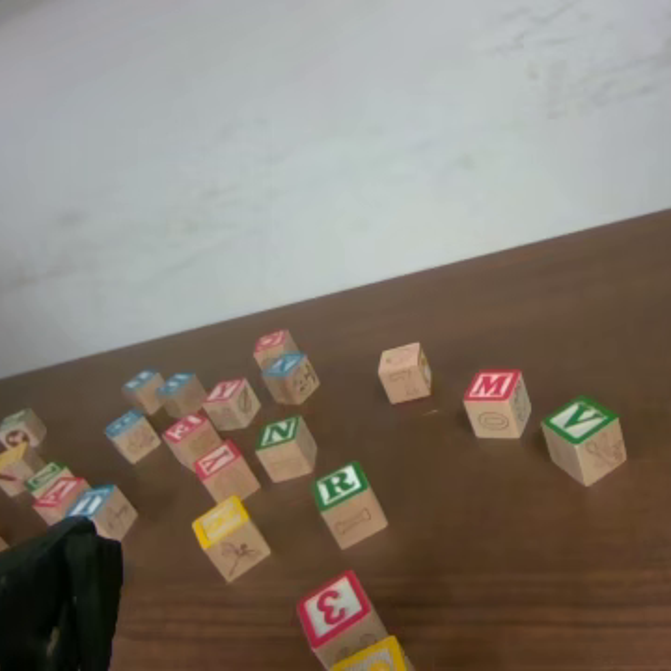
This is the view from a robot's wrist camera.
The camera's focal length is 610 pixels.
If the cube seen at (498, 397) were moved to the opposite side of the gripper, would it then be to the right of the gripper from the camera's view?
no
Suppose the cube seen at (498, 397) and a cup placed at the exact middle of the image trade positions. Which way does the cup travel, right or left?
right
